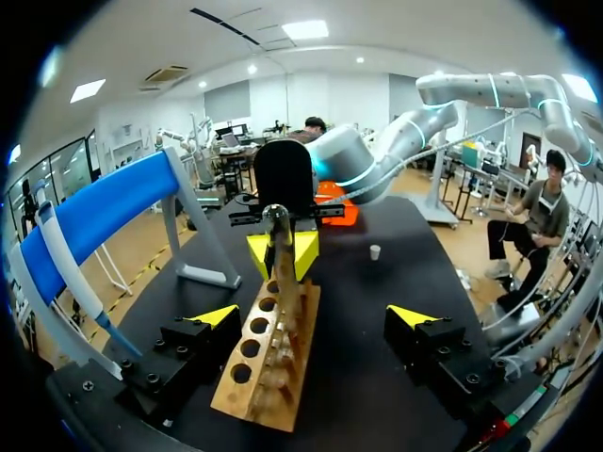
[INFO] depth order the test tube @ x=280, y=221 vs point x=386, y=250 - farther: point x=386, y=250
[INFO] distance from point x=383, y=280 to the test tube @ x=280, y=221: 29cm
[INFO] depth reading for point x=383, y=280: 36cm
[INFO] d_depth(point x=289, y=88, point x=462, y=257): 264cm
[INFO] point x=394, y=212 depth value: 61cm
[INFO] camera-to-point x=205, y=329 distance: 7cm
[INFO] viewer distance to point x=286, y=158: 22cm
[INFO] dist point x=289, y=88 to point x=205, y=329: 568cm
